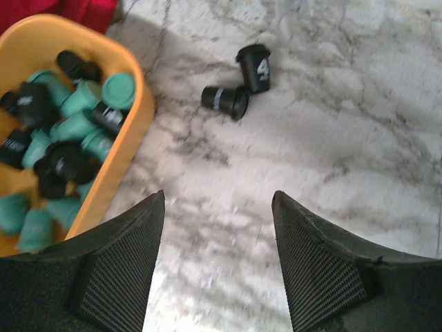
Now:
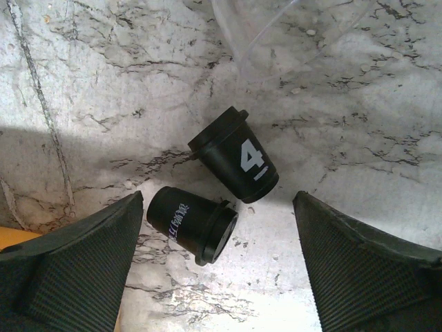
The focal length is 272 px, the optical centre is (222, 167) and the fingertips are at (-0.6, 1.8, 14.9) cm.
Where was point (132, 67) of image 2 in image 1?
[222, 17]
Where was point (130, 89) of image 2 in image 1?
[216, 27]
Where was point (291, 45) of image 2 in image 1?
[301, 37]
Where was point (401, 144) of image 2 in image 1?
[334, 99]
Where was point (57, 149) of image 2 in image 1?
[160, 41]
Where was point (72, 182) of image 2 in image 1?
[160, 59]
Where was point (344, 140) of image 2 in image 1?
[309, 87]
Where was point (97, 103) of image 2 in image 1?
[195, 26]
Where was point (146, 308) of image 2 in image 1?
[165, 144]
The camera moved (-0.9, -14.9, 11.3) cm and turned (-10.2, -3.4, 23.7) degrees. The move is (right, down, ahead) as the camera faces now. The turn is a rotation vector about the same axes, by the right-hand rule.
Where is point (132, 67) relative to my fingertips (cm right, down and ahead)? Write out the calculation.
Same point in image 1: (222, 17)
Lens distortion: small
Without the rotation = (222, 17) rotated by (10.2, 3.4, -23.7) degrees = (161, -40)
Shift in y = -40 - 67 = -107 px
Pixels from centre = -40 - 167 = -207 px
Depth = (focal length * move down - pixels from centre * move ahead) / shift = (272 * (-14.9) - (-207) * 11.3) / (-107) = (-4052.8 - (-2339.1)) / (-107) = -1713.7 / (-107) = 16.0 cm
Right of the camera = (x - centre x) * depth / focal length = (132 - 222) * 16.0 / 272 = -5.3 cm
Down from the camera = (y - centre y) * depth / focal length = (67 - 167) * 16.0 / 272 = -5.9 cm
From the fingertips = (right, down, depth) - fingertips = (-5.3, -5.9, 16.0) - (-0.6, 1.8, 14.9) = (-4.7, -7.7, 1.1) cm
If I closed now, would that point be between the fingertips? no
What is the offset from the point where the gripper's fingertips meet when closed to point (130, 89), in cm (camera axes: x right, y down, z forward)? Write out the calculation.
Same point in image 1: (216, 27)
Lens distortion: small
Without the rotation = (216, 27) rotated by (10.2, 3.4, -23.7) degrees = (159, -26)
Shift in y = -26 - 89 = -115 px
Pixels from centre = -26 - 167 = -193 px
Depth = (focal length * move down - pixels from centre * move ahead) / shift = (272 * (-14.9) - (-193) * 11.3) / (-115) = (-4052.8 - (-2180.9)) / (-115) = -1871.9 / (-115) = 16.3 cm
Right of the camera = (x - centre x) * depth / focal length = (130 - 222) * 16.3 / 272 = -5.5 cm
Down from the camera = (y - centre y) * depth / focal length = (89 - 167) * 16.3 / 272 = -4.7 cm
From the fingertips = (right, down, depth) - fingertips = (-5.5, -4.7, 16.3) - (-0.6, 1.8, 14.9) = (-4.9, -6.5, 1.4) cm
If I closed now, would that point be between the fingertips? no
